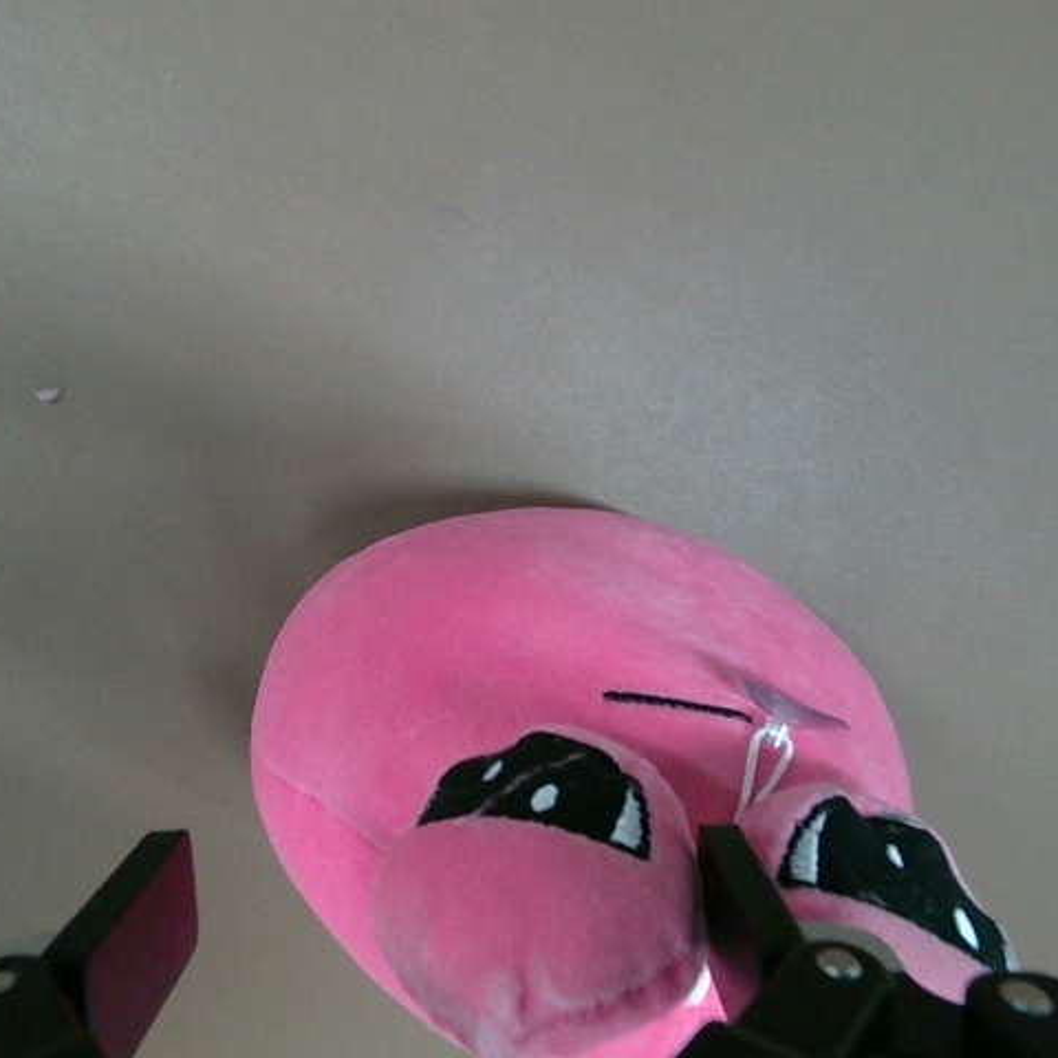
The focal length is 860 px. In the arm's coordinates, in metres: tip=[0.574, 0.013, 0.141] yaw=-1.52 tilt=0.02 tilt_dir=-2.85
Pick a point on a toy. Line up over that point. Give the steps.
Toy: pixel (514, 704)
Spot straight below the gripper: (447, 843)
Gap right in the picture ~ 0.014 m
Gap up in the picture ~ 0.020 m
Picture right, in the arm's axes = (cos(yaw), sin(yaw)) = (cos(-1.52), sin(-1.52)) = (0.051, -0.999)
Picture up, in the arm's axes = (-sin(yaw), cos(yaw)) = (0.999, 0.051)
Move = gap right * picture right + gap up * picture up = 0.014 * (0.051, -0.999) + 0.020 * (0.999, 0.051) = (0.021, -0.013) m
Goal = tip + move = (0.574, 0.013) + (0.021, -0.013) = (0.595, 0.000) m
Length of the move = sqrt(0.021**2 + (-0.013)**2) = 0.025 m
Lined up before moving (within 0.02 m)? 0.025 >= 0.02, so no
